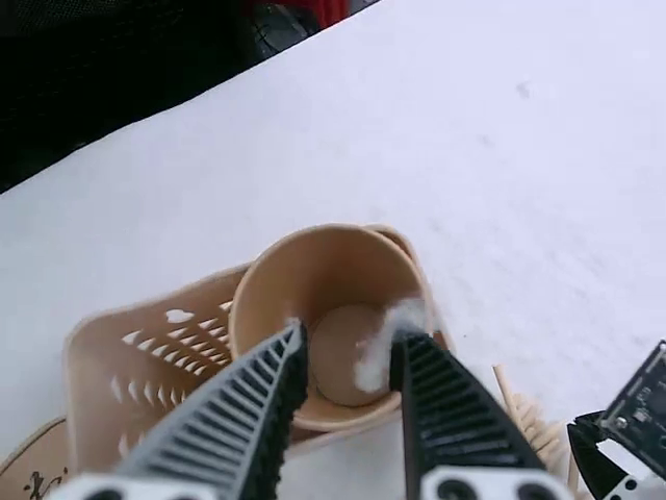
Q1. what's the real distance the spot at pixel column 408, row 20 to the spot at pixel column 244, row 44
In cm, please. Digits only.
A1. 26.2

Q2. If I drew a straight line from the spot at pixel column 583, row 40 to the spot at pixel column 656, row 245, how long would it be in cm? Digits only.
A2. 16.6

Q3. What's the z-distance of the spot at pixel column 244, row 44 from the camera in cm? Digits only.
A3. 57.2

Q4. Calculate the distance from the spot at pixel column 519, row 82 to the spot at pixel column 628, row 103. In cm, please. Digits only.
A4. 8.1

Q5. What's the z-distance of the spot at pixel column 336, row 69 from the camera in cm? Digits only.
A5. 36.8

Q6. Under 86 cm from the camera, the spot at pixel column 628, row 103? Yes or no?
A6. yes

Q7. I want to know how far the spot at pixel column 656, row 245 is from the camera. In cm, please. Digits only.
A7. 32.8

